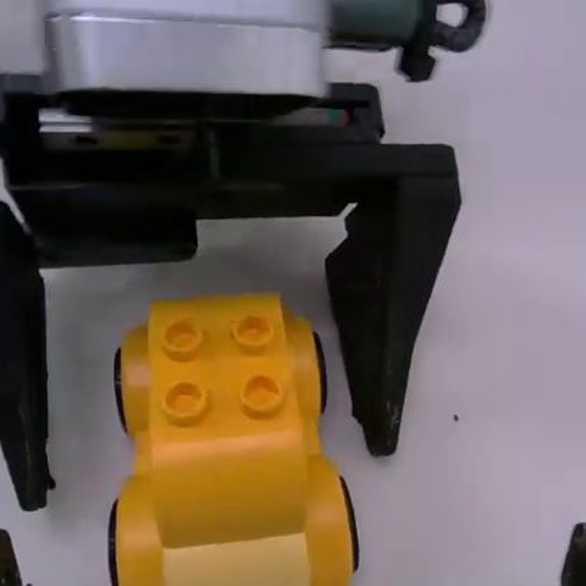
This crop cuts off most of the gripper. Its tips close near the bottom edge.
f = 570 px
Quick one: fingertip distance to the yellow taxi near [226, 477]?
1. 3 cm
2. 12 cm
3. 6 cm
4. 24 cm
1.

